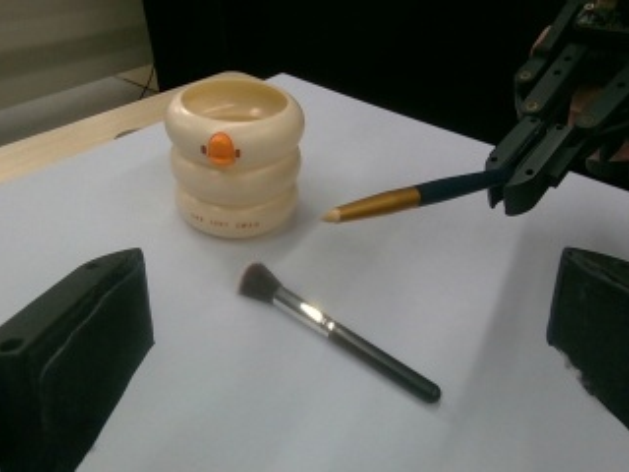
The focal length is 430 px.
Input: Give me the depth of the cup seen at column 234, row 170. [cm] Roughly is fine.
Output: 30 cm.
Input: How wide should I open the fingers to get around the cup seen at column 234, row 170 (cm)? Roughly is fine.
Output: 10 cm.
